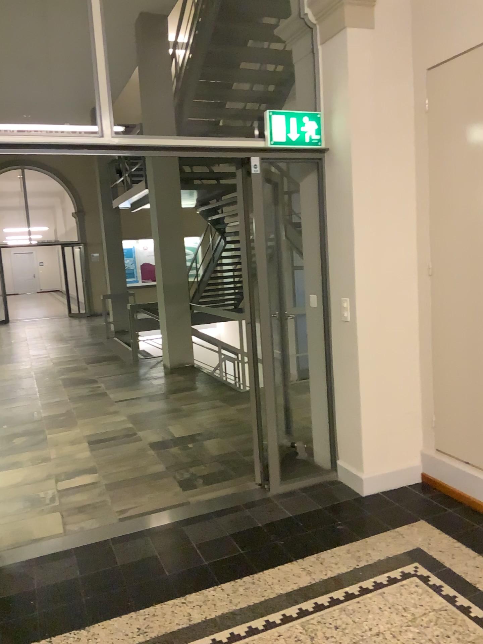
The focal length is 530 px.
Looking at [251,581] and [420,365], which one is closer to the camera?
[251,581]

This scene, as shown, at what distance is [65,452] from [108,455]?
0.40m

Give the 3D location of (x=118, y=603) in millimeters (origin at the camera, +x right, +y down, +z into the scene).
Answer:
(-549, 1298, 2400)

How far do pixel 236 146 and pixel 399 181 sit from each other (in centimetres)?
102

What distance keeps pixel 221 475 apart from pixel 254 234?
5.60ft

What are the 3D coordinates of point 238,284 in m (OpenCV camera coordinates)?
(-0.01, -0.20, 3.45)

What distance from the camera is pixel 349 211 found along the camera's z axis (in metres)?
3.18

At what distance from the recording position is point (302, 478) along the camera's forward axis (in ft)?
11.8

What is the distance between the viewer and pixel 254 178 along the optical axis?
320 cm

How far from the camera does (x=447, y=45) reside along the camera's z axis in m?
2.91

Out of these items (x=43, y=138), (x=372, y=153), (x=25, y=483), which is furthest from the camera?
(x=25, y=483)

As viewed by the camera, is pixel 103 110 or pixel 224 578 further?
pixel 103 110

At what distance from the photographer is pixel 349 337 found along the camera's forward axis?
3279mm

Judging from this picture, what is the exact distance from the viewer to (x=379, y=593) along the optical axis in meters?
2.36

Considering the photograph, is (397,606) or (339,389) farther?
(339,389)

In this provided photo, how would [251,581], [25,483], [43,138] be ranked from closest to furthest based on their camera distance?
[251,581] < [43,138] < [25,483]

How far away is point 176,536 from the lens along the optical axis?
9.70ft

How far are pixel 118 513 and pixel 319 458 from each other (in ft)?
4.55

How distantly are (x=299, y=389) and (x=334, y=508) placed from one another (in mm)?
1163

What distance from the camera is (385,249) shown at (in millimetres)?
3266

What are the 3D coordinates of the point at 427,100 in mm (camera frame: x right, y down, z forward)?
(1089, -1247, 3107)

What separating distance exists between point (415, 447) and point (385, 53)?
2.43m

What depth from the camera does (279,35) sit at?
3506 mm
